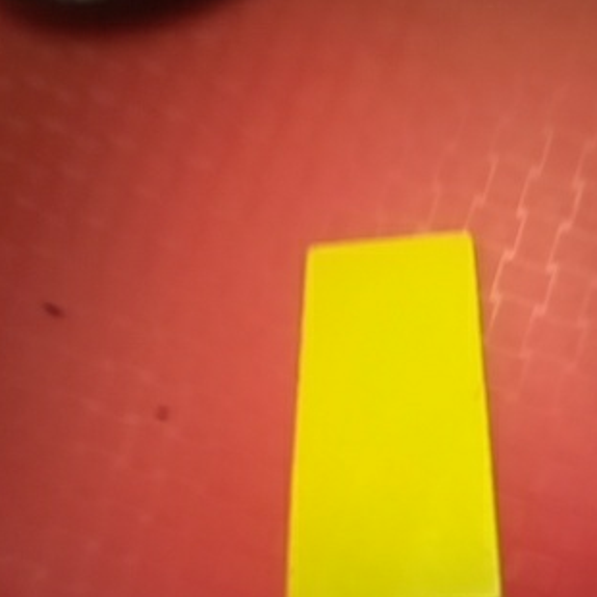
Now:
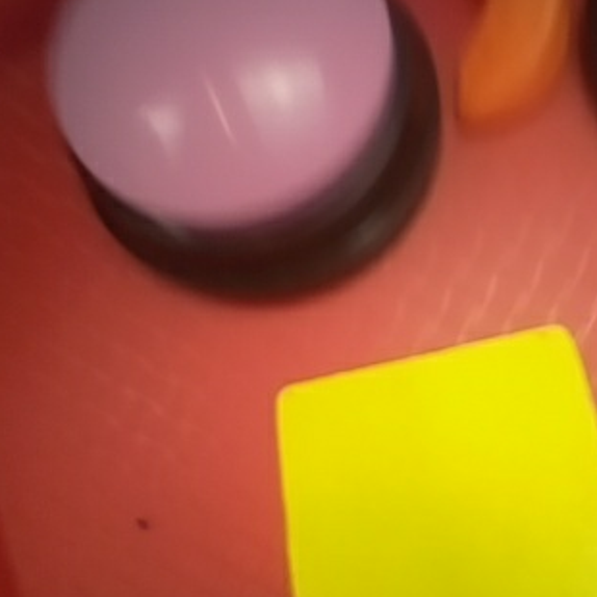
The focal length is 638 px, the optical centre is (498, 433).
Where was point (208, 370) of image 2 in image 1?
[144, 70]
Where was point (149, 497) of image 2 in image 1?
[92, 231]
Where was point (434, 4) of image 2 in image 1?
out of view
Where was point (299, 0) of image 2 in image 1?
out of view
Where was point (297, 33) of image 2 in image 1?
out of view
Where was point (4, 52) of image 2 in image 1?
out of view
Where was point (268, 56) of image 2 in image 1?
out of view
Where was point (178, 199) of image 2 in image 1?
out of view
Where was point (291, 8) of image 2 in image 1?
out of view
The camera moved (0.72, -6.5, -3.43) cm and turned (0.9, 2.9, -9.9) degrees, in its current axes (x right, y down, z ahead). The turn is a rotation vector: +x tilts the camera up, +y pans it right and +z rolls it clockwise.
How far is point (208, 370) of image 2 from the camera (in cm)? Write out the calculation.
Match in image 1: (144, 70)
Lens distortion: too large to triangulate
Estimated depth: about 14.9 cm
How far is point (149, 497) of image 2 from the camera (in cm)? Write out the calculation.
Match in image 1: (92, 231)
Lens distortion: too large to triangulate
Estimated depth: about 14.7 cm
